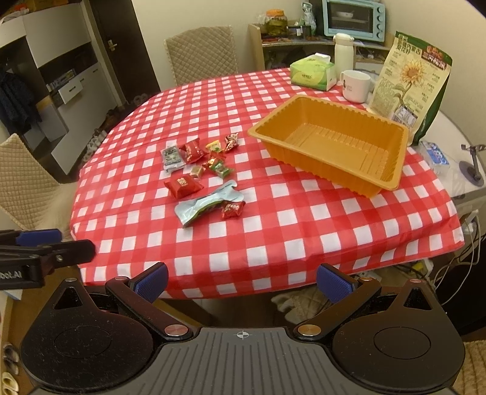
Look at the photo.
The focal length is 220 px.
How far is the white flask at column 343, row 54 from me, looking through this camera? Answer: 591 millimetres
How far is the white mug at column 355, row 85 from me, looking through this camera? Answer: 521 millimetres
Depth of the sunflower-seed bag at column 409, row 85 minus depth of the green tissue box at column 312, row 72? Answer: -237 millimetres
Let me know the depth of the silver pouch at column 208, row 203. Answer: 368 millimetres
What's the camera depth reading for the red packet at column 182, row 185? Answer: 404 millimetres
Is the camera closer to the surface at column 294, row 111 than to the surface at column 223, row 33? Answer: yes
